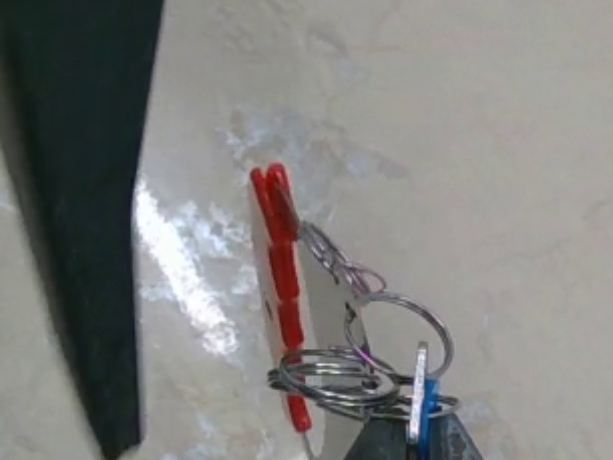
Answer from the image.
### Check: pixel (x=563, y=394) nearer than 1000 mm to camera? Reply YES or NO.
YES.

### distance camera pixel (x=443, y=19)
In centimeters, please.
Around 57.3 cm.

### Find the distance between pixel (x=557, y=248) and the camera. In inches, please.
Around 19.7 in.

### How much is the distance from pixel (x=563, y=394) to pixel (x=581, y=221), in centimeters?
Around 12.2 cm.

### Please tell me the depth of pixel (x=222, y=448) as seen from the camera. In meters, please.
Around 0.429 m.

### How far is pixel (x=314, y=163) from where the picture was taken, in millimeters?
Around 512 mm.

